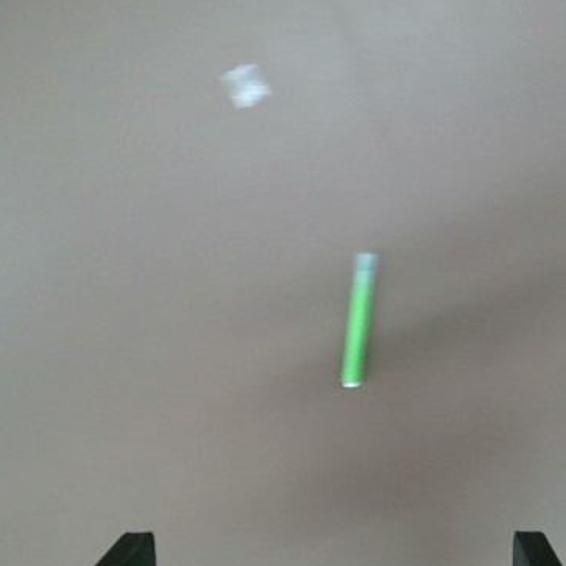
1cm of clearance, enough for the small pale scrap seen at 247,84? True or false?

false

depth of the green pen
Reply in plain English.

Relative to the camera, the green pen sits at a depth of 55.5cm.

